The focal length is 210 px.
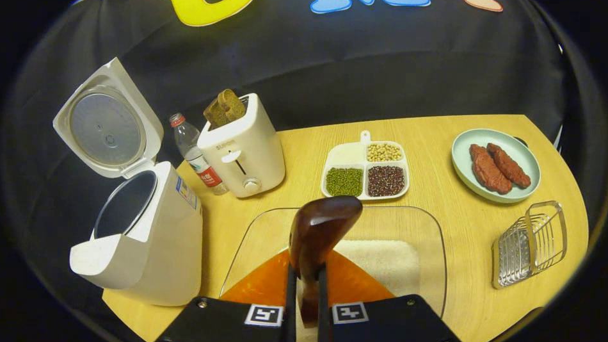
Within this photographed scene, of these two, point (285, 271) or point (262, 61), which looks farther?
point (262, 61)

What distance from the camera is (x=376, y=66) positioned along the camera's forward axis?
468 millimetres

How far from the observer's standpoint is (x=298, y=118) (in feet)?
1.999

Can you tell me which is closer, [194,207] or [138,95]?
[138,95]

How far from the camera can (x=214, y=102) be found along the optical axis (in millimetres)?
353

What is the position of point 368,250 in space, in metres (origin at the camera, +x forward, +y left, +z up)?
(0.246, -0.086, -0.121)

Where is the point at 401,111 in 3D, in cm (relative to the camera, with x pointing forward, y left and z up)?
(54.3, -29.3, 19.9)

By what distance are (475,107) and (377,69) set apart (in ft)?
1.178

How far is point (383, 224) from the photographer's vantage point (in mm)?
282

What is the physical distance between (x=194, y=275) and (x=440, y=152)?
51.2cm

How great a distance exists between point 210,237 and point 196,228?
0.055 meters

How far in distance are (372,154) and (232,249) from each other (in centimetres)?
33.6

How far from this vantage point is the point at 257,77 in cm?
52.4

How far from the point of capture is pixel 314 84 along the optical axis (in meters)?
0.529

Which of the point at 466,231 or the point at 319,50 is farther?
the point at 319,50

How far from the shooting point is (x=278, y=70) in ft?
1.661

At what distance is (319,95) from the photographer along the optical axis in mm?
553

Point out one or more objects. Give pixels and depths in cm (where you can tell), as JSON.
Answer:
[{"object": "water bottle", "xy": [194, 157]}, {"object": "clear glass dish", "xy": [431, 230]}, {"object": "white toaster", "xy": [242, 150], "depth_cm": 32.8}, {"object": "dark wooden spoon", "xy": [319, 227], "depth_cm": 8.2}, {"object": "white rice cooker", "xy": [150, 250], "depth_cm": 18.1}, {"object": "clear ribbed chopstick holder", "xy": [530, 243]}]
